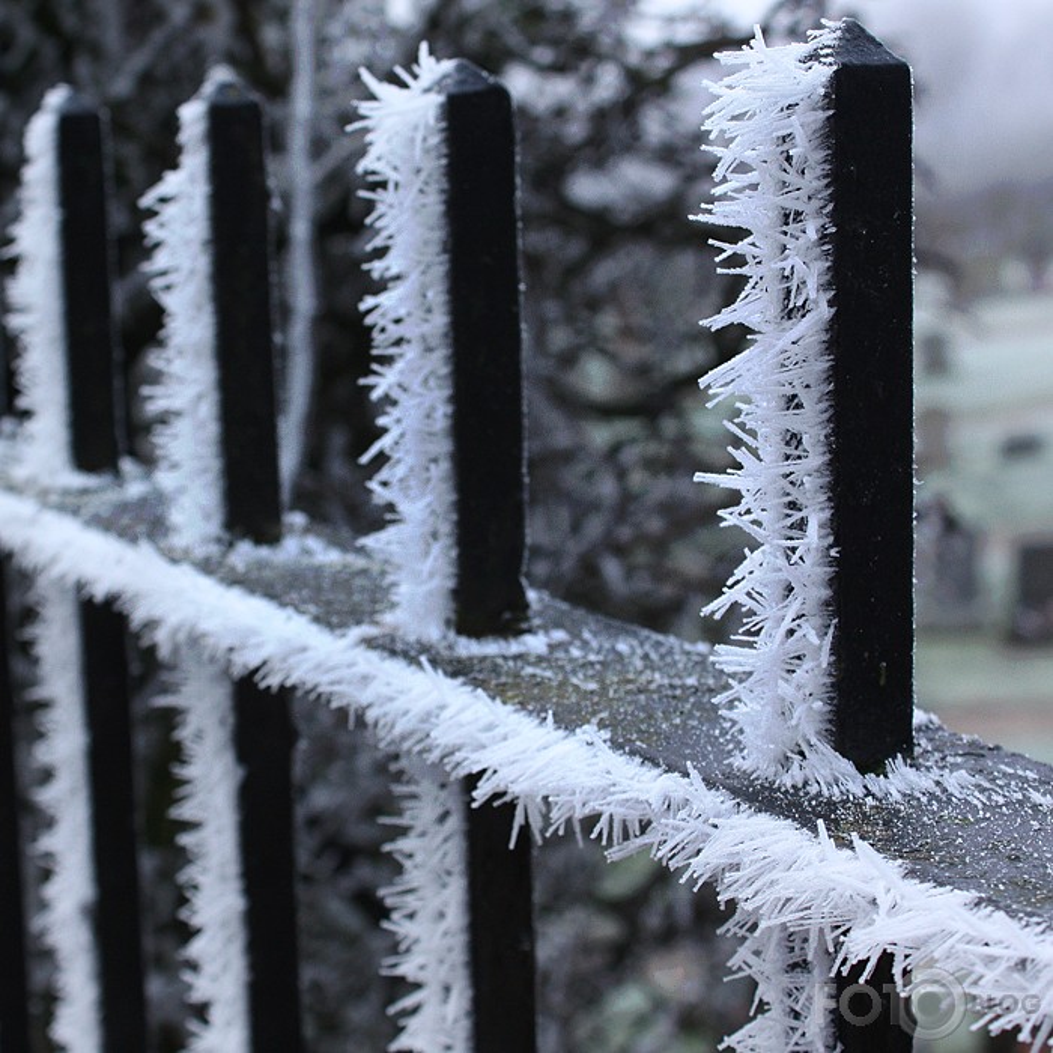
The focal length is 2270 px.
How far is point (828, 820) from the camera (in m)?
0.414
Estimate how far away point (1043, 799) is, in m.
0.421
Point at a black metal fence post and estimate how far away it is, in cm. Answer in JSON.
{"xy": [873, 455], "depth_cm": 42.5}
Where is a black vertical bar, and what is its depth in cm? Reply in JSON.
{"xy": [103, 622], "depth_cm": 75.8}
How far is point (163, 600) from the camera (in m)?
0.648
